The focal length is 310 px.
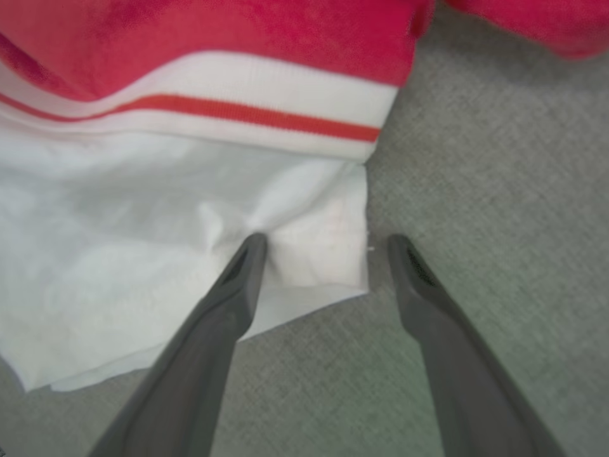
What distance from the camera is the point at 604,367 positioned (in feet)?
0.28

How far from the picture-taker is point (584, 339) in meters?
0.09

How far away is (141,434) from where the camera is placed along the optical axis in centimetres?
5.4

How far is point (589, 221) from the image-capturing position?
81 mm

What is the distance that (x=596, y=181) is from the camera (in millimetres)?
80

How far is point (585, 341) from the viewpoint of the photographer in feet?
0.28
